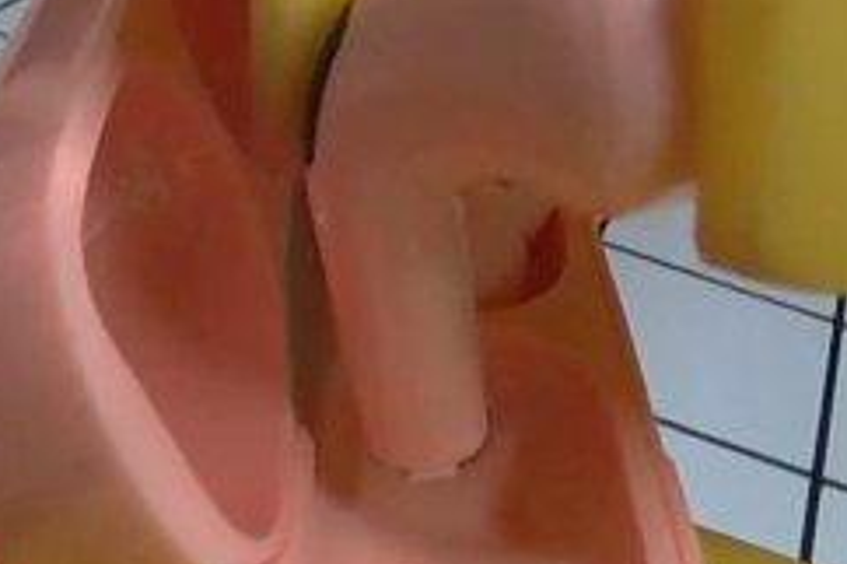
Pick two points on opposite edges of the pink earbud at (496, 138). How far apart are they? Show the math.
Real size: about 1.2 cm
Opposite edges: (349, 27), (603, 219)
Size in the image = sqrt((603 - 349)^2 + (219 - 27)^2) = 318 px
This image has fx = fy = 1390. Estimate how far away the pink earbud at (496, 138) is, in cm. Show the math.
Depth = focal length * real size / size in the image = 1390 * 1.2 / 318 = 5.2 cm
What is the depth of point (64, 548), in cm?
6.1
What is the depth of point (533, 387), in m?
0.08
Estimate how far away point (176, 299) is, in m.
0.07
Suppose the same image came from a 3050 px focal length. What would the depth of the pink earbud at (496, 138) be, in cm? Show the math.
Depth = focal length * real size / size in the image = 3050 * 1.2 / 318 = 11.5 cm
